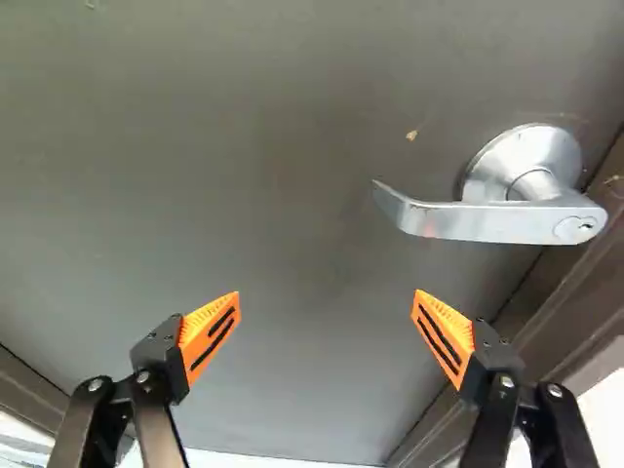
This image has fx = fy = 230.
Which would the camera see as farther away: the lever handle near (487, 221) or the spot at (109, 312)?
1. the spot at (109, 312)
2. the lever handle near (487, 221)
1
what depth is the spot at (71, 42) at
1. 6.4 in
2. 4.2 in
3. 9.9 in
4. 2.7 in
1
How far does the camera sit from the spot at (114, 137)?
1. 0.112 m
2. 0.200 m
2
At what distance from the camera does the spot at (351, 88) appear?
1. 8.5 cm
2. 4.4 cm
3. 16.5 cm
3
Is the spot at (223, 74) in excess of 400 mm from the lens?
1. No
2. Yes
1
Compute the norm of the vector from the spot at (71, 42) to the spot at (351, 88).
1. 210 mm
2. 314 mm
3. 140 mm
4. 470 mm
1
